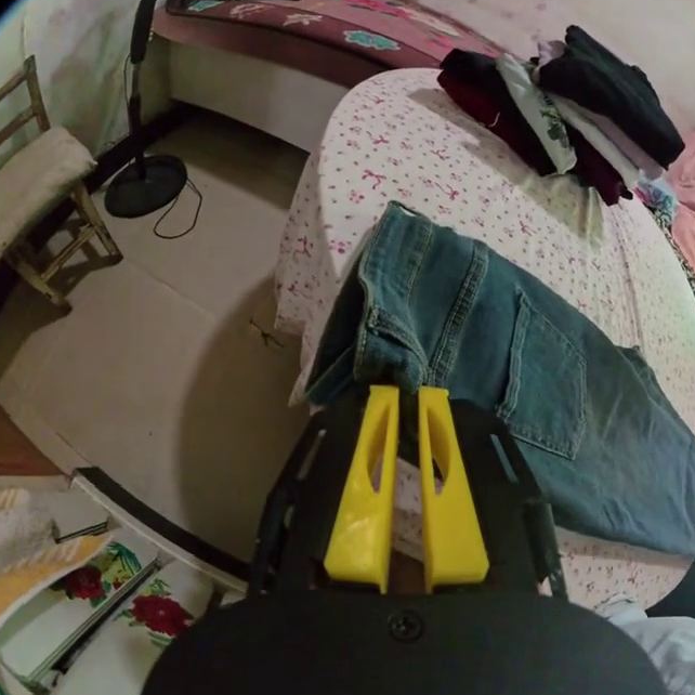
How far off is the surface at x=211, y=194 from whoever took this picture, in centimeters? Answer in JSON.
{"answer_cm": 124.8}
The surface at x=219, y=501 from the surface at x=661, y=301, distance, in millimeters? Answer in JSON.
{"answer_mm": 1414}
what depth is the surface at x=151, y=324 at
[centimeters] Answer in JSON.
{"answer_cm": 101.3}
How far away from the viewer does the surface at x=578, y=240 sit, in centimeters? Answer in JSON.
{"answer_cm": 42.4}
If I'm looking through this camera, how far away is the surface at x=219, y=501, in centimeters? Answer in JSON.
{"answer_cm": 87.8}
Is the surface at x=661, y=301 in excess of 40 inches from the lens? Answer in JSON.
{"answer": false}
